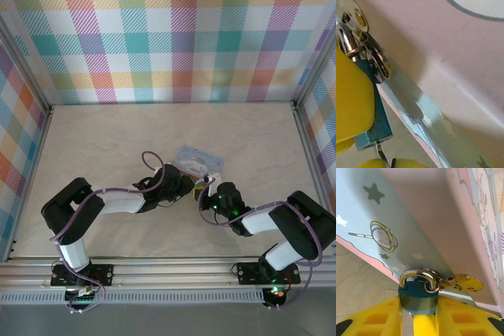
* **farther of the point at x=398, y=5 and the point at x=377, y=132:** The point at x=377, y=132
* **depth margin the point at x=383, y=145 over the point at x=446, y=3:** 89 millimetres
* **the point at x=355, y=84 camera range:** 82 millimetres
* **the point at x=449, y=20 camera range:** 61 millimetres
